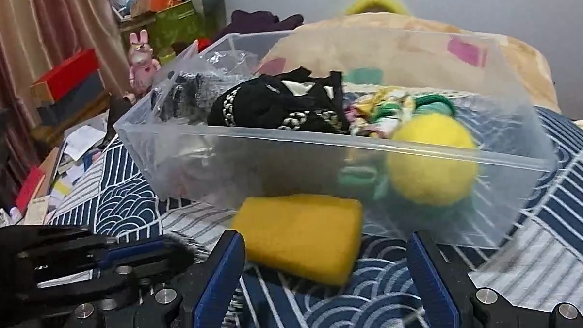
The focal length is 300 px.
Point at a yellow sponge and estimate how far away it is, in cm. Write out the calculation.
Pixel: (309, 236)
Edge pixels: (289, 273), (302, 194)
Span in the image = √((302 − 289)² + (273 − 194)²) = 80 px
Physical span ≈ 4.1 cm
Distance = focal length × physical span / span in the image = 300 × 4.1 / 80 = 15.4 cm
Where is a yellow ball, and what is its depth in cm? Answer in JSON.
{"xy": [435, 181], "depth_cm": 12.7}
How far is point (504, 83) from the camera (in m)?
0.177
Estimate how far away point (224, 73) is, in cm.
20.6
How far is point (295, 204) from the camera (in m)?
0.152
